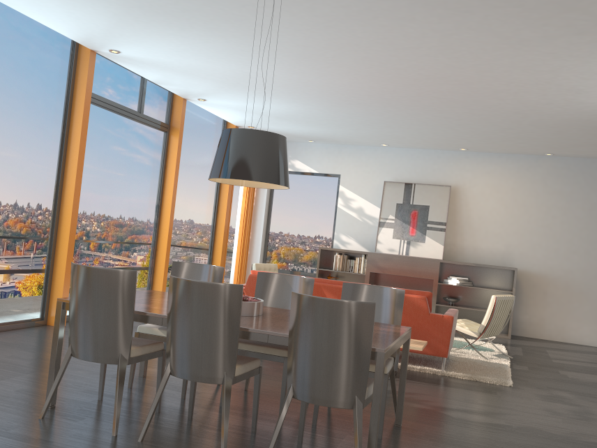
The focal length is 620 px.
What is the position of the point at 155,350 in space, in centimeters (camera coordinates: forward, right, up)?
(405, -94, -83)

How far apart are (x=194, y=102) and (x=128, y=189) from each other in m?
1.84

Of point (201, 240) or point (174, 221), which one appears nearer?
point (174, 221)

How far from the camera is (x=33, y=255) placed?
6693mm

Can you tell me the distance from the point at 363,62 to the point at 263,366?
324 centimetres

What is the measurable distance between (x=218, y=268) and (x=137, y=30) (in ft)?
8.74

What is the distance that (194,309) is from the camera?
3480 millimetres

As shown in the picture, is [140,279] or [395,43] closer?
[395,43]

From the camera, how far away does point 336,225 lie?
11790mm

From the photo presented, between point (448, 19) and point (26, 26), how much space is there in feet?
13.8

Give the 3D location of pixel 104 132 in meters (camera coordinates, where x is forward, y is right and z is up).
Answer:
(7.70, -2.42, 1.14)

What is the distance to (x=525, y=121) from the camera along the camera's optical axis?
833 cm

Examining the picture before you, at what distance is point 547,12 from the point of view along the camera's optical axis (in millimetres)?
4659

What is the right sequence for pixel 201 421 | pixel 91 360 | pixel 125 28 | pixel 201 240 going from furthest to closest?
pixel 201 240 > pixel 125 28 > pixel 201 421 > pixel 91 360

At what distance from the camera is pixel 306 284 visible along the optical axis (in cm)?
487

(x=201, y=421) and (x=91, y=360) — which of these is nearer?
(x=91, y=360)

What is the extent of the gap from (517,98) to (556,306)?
190 inches

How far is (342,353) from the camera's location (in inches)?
128

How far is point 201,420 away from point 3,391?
1.41 metres

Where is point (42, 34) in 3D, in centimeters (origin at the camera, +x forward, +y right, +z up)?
(652, -270, 200)

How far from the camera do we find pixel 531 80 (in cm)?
644

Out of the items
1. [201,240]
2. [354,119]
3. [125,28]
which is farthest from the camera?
[201,240]

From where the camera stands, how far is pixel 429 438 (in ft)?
13.9
